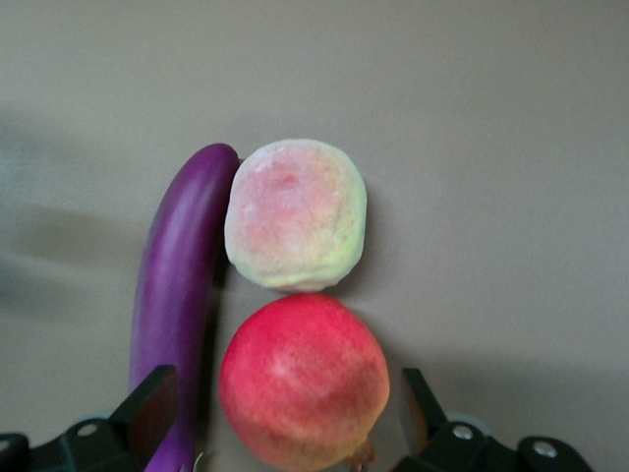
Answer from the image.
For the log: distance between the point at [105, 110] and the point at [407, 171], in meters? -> 0.218 m
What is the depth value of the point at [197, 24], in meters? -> 0.271 m
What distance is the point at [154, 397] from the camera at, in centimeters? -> 12.9 cm
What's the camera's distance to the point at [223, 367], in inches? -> 7.0 in
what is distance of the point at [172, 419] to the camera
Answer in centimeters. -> 14.6 cm
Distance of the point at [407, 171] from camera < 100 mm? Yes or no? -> No
